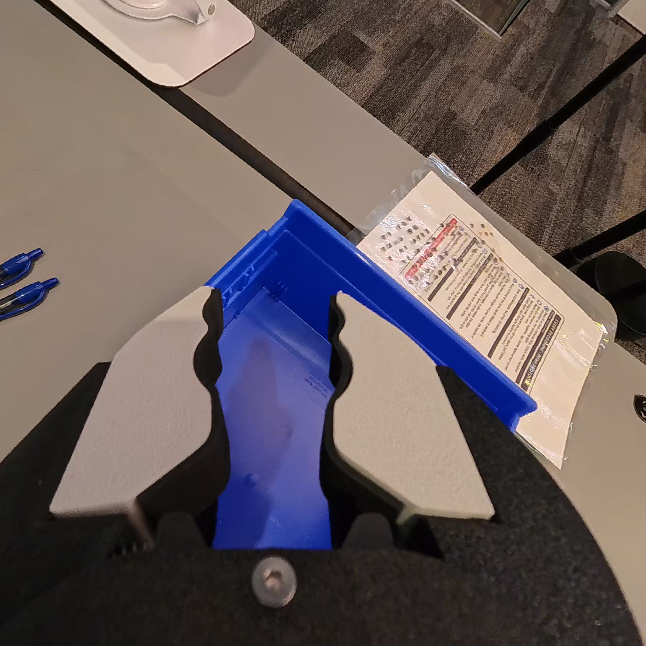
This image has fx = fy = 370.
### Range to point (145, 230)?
30.1 centimetres

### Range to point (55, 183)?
28.3 centimetres

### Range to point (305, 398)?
30.8 centimetres

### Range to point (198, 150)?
34.9 centimetres

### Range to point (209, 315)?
10.8 centimetres

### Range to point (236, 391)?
28.7 centimetres

